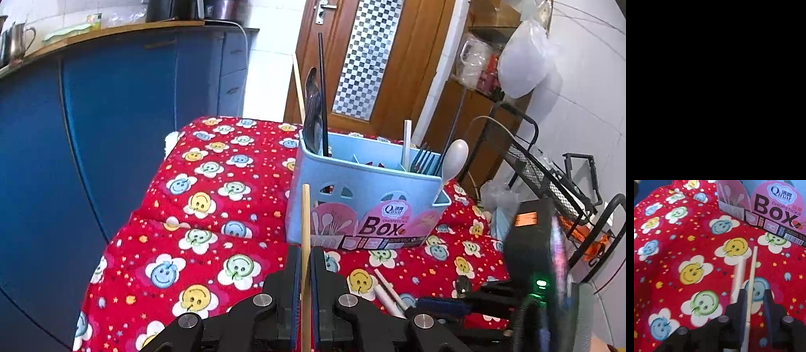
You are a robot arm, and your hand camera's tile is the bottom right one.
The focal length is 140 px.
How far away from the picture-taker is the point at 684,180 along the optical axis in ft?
0.893

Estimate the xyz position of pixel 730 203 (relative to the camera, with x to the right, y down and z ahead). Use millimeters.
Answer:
(11, -85, 171)

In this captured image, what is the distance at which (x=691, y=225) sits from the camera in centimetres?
19.0

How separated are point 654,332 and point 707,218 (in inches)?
6.60

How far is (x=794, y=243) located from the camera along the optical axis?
152 millimetres

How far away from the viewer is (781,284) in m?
0.131

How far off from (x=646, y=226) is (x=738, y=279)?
0.188 metres

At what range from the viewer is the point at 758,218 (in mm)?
162

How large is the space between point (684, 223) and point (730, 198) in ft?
0.258

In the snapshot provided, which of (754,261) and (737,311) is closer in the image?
(737,311)

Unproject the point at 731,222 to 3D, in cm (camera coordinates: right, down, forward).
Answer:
(1.4, -5.9, 18.1)

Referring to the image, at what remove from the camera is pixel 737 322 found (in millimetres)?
81

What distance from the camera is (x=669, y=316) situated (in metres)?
0.136

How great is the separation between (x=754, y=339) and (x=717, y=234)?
0.132 m

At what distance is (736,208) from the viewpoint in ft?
0.569

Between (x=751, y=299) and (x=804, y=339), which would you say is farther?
(x=751, y=299)

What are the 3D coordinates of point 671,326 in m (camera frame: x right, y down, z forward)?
(-0.056, 0.064, 0.130)

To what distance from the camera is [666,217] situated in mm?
210

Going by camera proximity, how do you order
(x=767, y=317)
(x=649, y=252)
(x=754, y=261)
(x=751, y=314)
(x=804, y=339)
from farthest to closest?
(x=649, y=252), (x=754, y=261), (x=751, y=314), (x=767, y=317), (x=804, y=339)

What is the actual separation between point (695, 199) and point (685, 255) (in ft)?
0.473

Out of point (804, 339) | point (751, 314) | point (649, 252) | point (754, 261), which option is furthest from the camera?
point (649, 252)

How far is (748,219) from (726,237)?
4.0cm

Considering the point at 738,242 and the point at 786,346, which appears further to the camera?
the point at 738,242
